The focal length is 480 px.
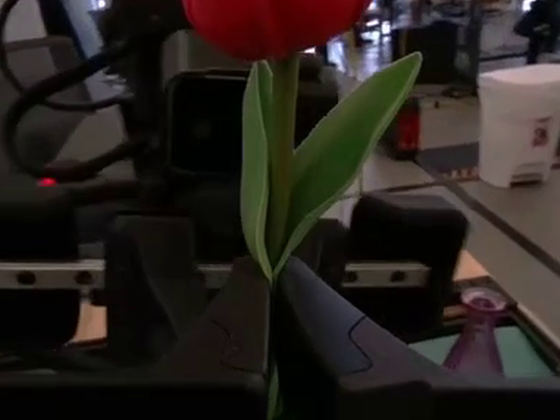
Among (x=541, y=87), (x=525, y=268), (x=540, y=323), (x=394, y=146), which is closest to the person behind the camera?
(x=540, y=323)

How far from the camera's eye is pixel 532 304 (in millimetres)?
1945

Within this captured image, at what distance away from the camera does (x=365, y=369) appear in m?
0.062

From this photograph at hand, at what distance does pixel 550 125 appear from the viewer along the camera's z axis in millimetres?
2680

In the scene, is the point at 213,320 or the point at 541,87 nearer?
the point at 213,320

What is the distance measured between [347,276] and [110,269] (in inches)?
3.60

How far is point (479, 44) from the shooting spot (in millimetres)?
4562

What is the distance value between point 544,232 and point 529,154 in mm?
561

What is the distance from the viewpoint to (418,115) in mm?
3178

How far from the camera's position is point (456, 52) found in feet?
15.030

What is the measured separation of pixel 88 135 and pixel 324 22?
3.989 feet

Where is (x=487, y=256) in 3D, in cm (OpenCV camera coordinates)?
(90.6, 20.3, 223.5)

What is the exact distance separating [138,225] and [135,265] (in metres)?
0.013

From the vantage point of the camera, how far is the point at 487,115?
2.725 metres

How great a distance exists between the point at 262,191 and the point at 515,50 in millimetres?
5093

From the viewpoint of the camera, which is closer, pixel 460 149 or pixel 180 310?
pixel 180 310

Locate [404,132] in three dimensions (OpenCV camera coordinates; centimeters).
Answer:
(80.1, -50.5, 321.6)

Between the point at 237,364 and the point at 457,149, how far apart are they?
3.551 meters

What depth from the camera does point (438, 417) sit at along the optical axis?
0.135 ft

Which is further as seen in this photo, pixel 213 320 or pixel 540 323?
pixel 540 323

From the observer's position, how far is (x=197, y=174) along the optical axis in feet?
0.631

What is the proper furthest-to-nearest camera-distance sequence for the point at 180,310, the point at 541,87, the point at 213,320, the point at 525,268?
the point at 541,87 → the point at 525,268 → the point at 180,310 → the point at 213,320

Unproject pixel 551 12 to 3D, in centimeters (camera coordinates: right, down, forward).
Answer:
(227.9, -167.5, 425.1)
